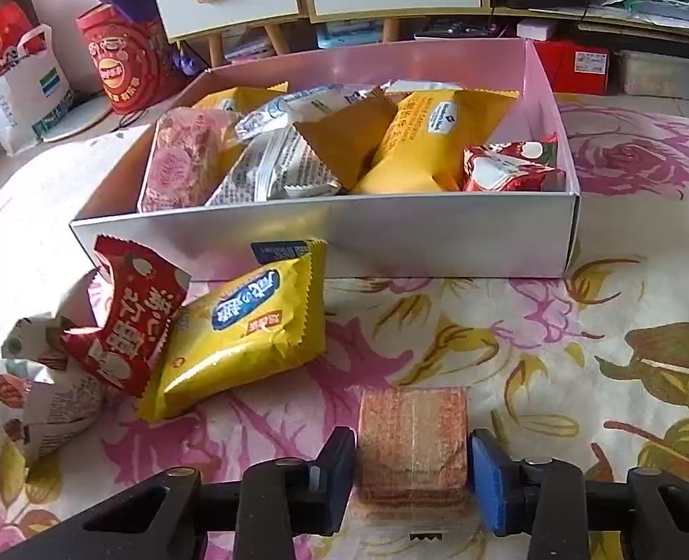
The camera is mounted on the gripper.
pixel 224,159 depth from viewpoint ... 26.7 centimetres
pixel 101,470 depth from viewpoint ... 18.5 centimetres
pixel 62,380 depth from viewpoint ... 16.7 centimetres
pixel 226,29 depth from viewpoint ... 106.5 centimetres
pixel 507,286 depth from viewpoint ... 20.9 centimetres
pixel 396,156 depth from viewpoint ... 22.5 centimetres
